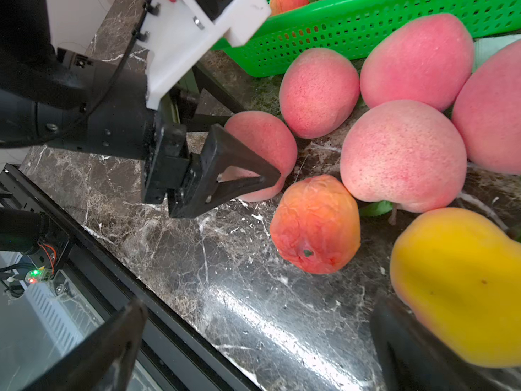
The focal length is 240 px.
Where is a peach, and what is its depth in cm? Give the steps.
Location: (316, 221)
Endpoints: (294, 264), (342, 185)
Size in the image = √((342 − 294)² + (264 − 185)²) = 92 px
Physical size ≈ 6.9 cm
Depth = focal length × physical size / size in the image = 240 × 6.9 / 92 = 18.0 cm
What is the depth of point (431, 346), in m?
0.07
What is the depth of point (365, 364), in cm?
18.9
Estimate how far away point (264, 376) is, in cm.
21.7
